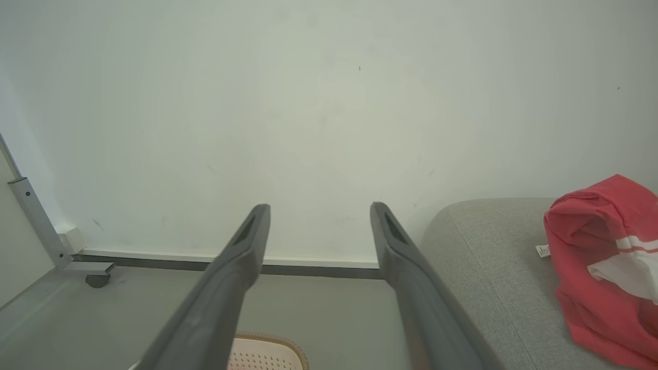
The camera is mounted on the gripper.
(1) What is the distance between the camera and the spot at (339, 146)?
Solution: 60.8 centimeters.
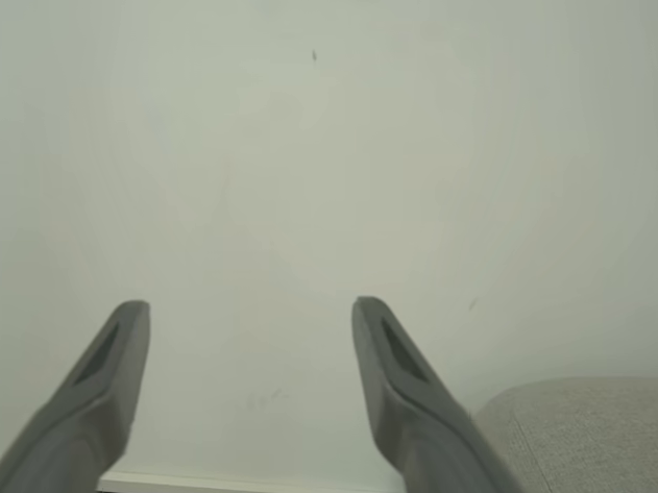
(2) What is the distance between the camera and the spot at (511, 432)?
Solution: 41.0 centimeters.
